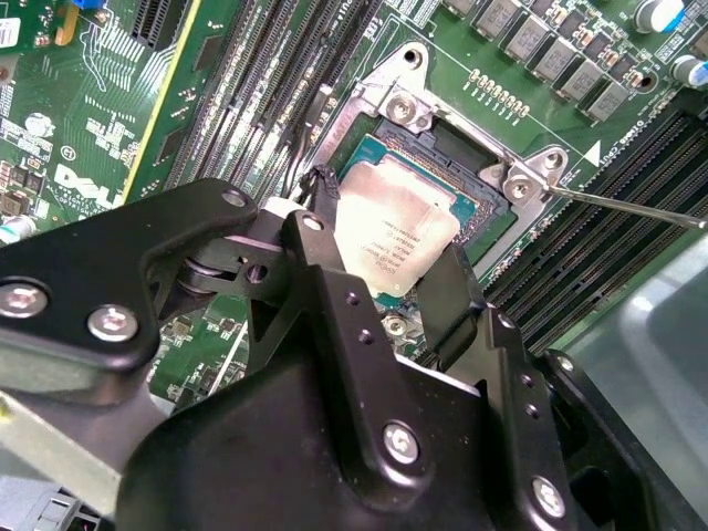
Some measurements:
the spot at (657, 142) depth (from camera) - 134 millimetres
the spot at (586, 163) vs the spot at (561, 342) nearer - The spot at (586, 163)
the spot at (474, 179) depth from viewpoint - 145 millimetres
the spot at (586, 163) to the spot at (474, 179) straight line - 37 millimetres
